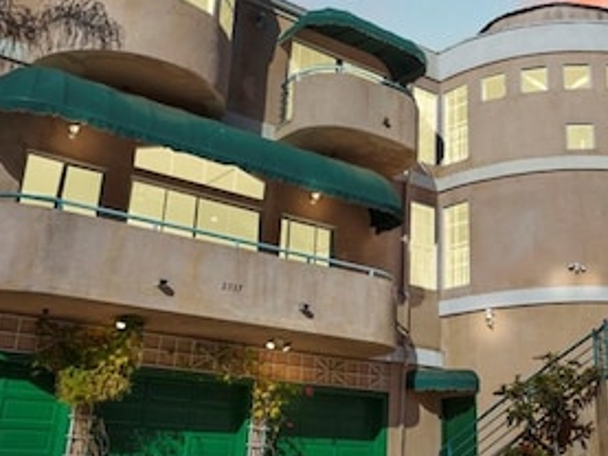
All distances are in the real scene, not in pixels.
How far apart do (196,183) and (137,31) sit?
3.63 m

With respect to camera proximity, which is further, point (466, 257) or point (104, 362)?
point (466, 257)

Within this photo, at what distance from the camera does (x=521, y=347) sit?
60.0 feet

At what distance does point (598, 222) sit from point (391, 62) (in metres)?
7.73

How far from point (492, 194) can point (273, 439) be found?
8.96 meters

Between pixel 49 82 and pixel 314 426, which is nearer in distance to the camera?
pixel 49 82

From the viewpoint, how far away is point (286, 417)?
17.4 m

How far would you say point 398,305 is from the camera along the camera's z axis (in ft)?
63.9

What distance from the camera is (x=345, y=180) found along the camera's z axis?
673 inches

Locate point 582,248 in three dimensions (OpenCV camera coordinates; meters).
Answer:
(7.51, 0.57, 18.51)

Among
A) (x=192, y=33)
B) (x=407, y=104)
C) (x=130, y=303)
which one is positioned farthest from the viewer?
(x=407, y=104)

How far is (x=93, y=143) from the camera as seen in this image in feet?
53.6

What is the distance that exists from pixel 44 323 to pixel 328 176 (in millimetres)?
6439

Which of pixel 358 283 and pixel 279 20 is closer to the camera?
pixel 358 283

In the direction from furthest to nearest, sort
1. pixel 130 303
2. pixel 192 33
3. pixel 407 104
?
1. pixel 407 104
2. pixel 192 33
3. pixel 130 303

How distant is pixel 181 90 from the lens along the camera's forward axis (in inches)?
662

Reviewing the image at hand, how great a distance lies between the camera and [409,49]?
20762 millimetres

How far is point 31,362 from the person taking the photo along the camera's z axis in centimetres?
1496

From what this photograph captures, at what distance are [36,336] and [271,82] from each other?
837cm

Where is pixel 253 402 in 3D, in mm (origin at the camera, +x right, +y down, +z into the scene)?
(-1003, 3807, 16479)

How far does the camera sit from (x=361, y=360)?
1827cm

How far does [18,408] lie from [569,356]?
12.1 meters

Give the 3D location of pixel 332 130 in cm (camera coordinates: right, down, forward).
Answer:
(78, -246, 1818)
